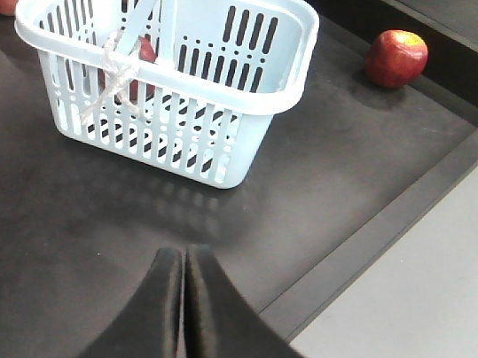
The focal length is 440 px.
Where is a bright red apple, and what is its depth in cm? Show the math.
Location: (398, 54)
Endpoints: (371, 46), (420, 71)
Span in the image = √((420 - 371)² + (71 - 46)²) = 55 px
Real span ≈ 7.3 cm
Depth = focal length × real span / span in the image = 440 × 7.3 / 55 = 58.4 cm
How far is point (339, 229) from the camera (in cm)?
45.7
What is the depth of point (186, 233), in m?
0.431
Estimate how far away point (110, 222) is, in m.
0.428
